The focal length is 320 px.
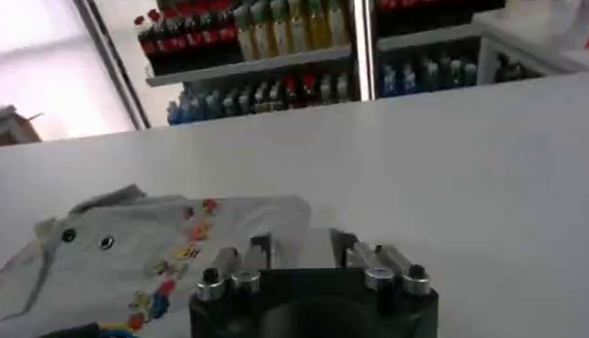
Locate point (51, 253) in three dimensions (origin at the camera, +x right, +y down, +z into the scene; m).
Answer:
(-0.252, 0.088, 0.322)

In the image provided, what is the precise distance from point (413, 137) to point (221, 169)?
10.11 inches

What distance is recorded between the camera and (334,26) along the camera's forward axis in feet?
3.78

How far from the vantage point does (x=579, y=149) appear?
32.6cm

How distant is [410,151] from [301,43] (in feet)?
3.11

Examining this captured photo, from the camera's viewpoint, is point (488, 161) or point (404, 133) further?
point (404, 133)

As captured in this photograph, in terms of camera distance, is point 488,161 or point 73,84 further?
point 73,84

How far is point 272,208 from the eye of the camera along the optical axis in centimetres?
32.2

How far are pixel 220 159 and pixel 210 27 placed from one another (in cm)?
96.7

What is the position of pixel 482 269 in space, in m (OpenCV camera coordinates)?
(0.140, 0.075, 0.231)

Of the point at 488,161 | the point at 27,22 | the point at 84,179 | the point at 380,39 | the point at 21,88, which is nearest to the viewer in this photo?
the point at 488,161

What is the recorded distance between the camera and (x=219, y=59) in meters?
1.30

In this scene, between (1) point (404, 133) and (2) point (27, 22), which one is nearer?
(1) point (404, 133)

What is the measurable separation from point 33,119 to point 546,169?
10.106 ft

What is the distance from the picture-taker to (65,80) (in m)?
2.16

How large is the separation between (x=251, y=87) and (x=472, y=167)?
4.042 feet

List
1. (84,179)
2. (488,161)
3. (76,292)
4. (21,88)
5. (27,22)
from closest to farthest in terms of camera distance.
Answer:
(76,292), (488,161), (84,179), (27,22), (21,88)

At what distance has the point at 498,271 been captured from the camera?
0.23 m

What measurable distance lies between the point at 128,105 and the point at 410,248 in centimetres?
228.8

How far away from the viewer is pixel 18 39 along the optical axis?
2.04 m

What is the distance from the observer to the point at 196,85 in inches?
64.25

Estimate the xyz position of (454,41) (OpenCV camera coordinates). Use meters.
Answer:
(0.637, -0.508, 1.246)

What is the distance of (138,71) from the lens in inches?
79.38
